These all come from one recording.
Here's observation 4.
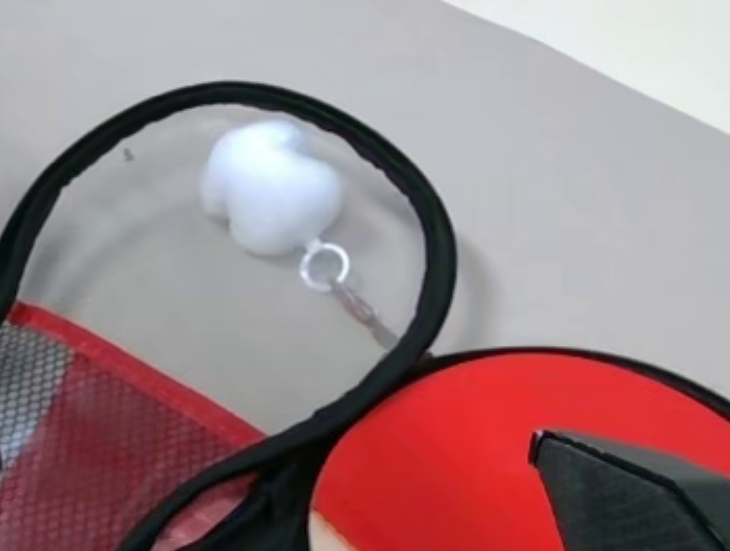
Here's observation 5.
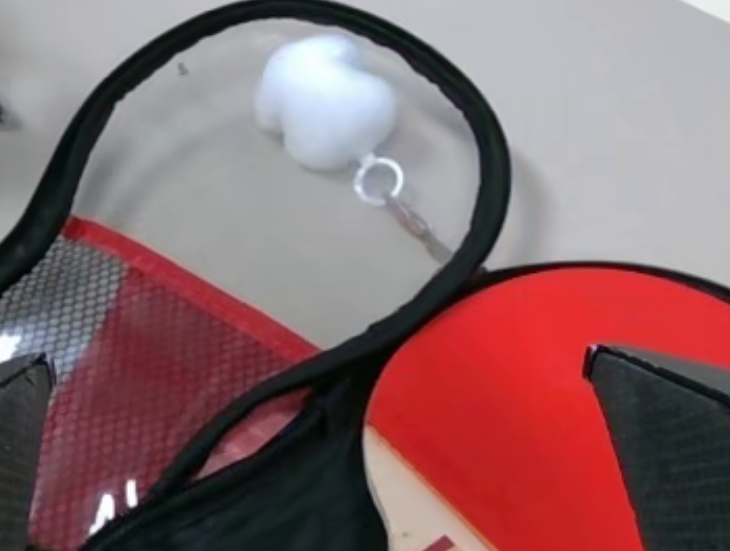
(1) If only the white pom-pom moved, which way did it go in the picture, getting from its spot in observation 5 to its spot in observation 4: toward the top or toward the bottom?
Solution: Toward the bottom.
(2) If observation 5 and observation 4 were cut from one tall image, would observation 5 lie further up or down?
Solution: Down.
